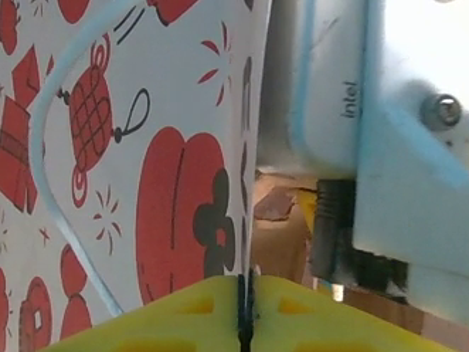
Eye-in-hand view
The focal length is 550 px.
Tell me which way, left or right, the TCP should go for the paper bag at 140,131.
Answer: Left.
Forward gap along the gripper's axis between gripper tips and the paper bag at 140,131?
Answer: About 0.050 m.
